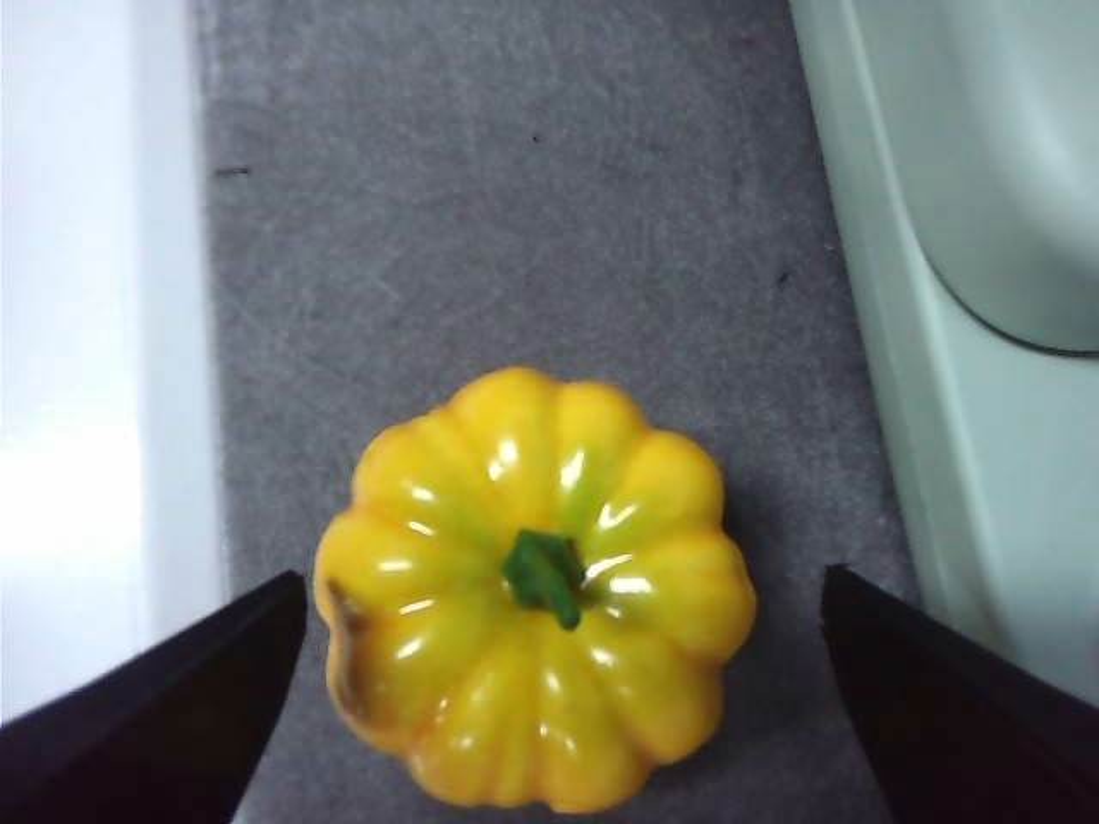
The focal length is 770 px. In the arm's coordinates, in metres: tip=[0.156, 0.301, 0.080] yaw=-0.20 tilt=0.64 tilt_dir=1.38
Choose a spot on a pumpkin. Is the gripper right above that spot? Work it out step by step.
Pumpkin: pixel (536, 678)
Spot straight below the gripper: (569, 595)
Error right in the image ≈ -0.005 m
Error up in the image ≈ -0.012 m
Image right, in the arm's axes = (cos(yaw), sin(yaw)) = (cos(-0.20), sin(-0.20)) = (0.980, -0.199)
Image up, in the arm's axes = (-sin(yaw), cos(yaw)) = (0.199, 0.980)
Move = error right * image right + error up * image up = -0.005 * (0.980, -0.199) + (-0.012) * (0.199, 0.980) = (-0.007, -0.011) m
New position = tip + move = (0.156, 0.301) + (-0.007, -0.011) = (0.149, 0.290) m
Length of the move = sqrt((-0.007)^2 + (-0.011)^2) = 0.013 m
Lined up (within 0.02 m)? 0.013 < 0.02, so yes
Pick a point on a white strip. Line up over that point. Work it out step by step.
White strip: pixel (86, 431)
Spot straight below the gripper: (569, 595)
Error right in the image ≈ -0.115 m
Error up in the image ≈ 0.038 m
Image right, in the arm's axes = (cos(yaw), sin(yaw)) = (cos(-0.20), sin(-0.20)) = (0.980, -0.199)
Image up, in the arm's axes = (-sin(yaw), cos(yaw)) = (0.199, 0.980)
Move = error right * image right + error up * image up = -0.115 * (0.980, -0.199) + 0.038 * (0.199, 0.980) = (-0.105, 0.060) m
New position = tip + move = (0.156, 0.301) + (-0.105, 0.060) = (0.051, 0.361) m
Length of the move = sqrt((-0.105)^2 + 0.060^2) = 0.121 m
Lined up before the move (within 0.02 m)? 0.121 >= 0.02, so no
